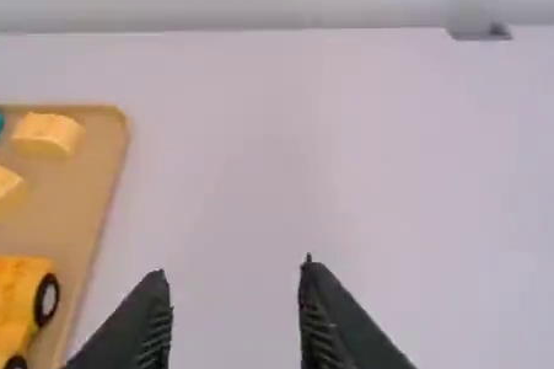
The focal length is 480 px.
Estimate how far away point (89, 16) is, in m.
0.58
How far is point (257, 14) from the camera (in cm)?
57.0
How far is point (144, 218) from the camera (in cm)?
34.5
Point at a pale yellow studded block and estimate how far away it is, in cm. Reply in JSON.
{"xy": [42, 133], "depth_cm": 38.7}
